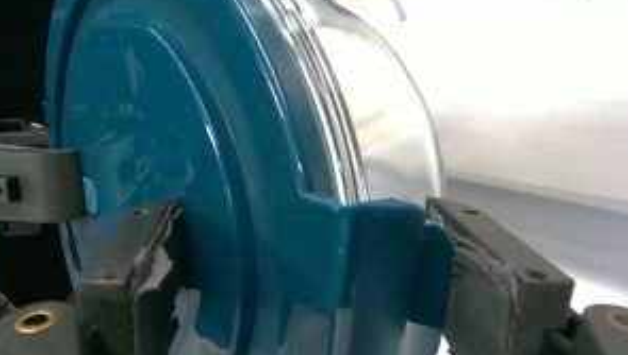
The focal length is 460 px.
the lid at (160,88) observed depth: 9.6 cm
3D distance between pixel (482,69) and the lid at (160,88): 32.1 cm
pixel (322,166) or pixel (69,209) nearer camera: pixel (322,166)
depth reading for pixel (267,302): 7.9 cm
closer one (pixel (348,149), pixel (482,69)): pixel (348,149)
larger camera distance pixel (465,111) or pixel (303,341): pixel (465,111)
